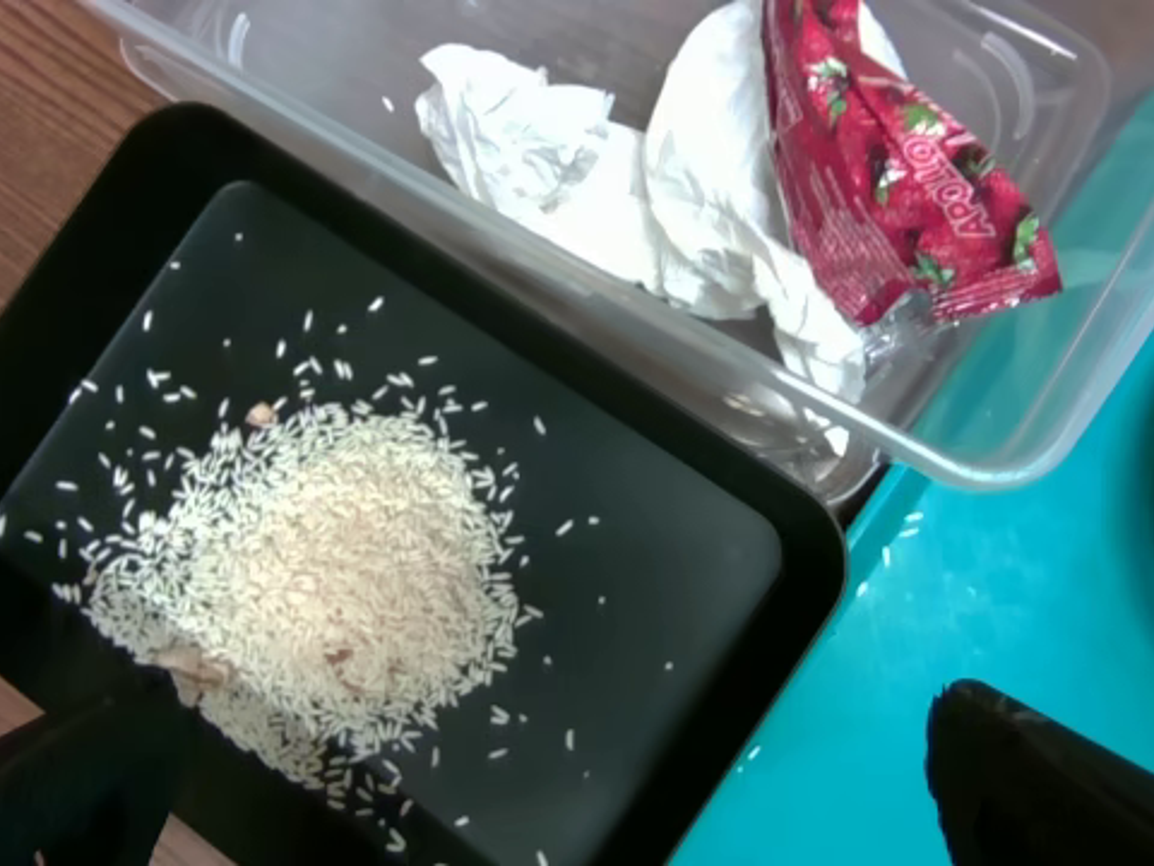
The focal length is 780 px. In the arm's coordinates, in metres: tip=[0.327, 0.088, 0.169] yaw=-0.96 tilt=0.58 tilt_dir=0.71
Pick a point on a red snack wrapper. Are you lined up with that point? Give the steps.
Red snack wrapper: pixel (912, 217)
Spot straight below the gripper: (592, 597)
Gap right in the picture ≈ 0.088 m
Gap up in the picture ≈ 0.106 m
Picture right, in the arm's axes = (cos(yaw), sin(yaw)) = (cos(-0.96), sin(-0.96)) = (0.574, -0.819)
Picture up, in the arm's axes = (-sin(yaw), cos(yaw)) = (0.819, 0.574)
Move = gap right × picture right + gap up × picture up = 0.088 × (0.574, -0.819) + 0.106 × (0.819, 0.574) = (0.137, -0.011) m
Goal = tip + move = (0.327, 0.088) + (0.137, -0.011) = (0.464, 0.077) m
Distance to move = √(0.137² + (-0.011)²) = 0.137 m
Lined up (within 0.02 m)? 0.137 ≥ 0.02, so no
